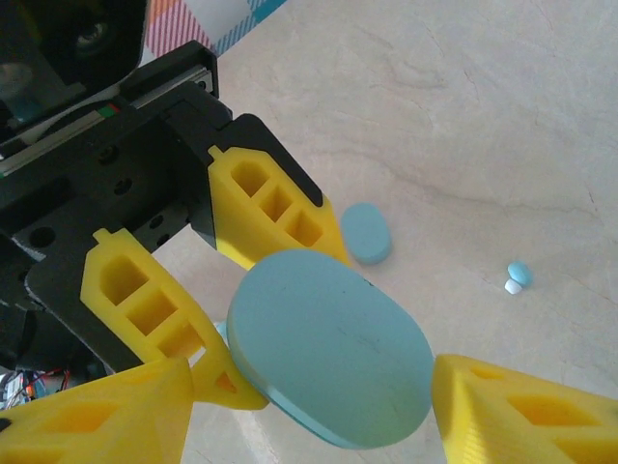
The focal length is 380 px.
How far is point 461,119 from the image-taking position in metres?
0.402

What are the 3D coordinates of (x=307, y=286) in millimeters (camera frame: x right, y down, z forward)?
(1, 14, 102)

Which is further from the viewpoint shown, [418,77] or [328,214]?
[418,77]

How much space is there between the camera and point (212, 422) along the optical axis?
35.7 cm

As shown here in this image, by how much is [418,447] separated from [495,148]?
0.282m

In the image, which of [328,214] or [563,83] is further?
[563,83]

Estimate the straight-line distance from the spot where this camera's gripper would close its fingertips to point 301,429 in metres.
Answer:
0.272

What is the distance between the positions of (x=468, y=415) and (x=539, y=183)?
13.33 inches

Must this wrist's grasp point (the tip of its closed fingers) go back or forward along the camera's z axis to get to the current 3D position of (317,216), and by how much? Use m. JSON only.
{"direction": "forward", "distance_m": 0.032}

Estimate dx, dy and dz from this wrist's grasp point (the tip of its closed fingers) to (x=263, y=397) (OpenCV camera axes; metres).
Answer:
(-0.013, 0.010, 0.012)

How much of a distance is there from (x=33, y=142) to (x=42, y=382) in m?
0.424

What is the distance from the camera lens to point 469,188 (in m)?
0.367

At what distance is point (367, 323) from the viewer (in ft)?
0.327

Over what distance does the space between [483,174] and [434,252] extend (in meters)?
0.094

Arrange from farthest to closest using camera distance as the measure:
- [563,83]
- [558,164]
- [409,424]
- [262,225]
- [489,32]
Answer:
1. [489,32]
2. [563,83]
3. [558,164]
4. [262,225]
5. [409,424]

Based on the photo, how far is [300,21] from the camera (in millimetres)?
564

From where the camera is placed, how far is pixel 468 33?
17.58 inches

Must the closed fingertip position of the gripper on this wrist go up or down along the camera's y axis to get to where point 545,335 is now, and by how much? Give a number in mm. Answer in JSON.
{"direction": "down", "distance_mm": 46}

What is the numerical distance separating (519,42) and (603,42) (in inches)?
2.97

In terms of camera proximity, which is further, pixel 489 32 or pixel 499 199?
pixel 489 32

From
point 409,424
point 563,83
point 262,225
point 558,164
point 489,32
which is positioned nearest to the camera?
point 409,424

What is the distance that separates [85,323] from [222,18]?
654 millimetres

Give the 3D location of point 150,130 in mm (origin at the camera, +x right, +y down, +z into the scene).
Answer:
(-47, -31, 115)

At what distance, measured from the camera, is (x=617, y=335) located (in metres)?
0.280

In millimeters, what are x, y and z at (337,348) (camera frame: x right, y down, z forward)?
(8, 29, 95)

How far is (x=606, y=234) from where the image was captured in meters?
0.310

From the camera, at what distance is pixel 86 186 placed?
10.8 cm
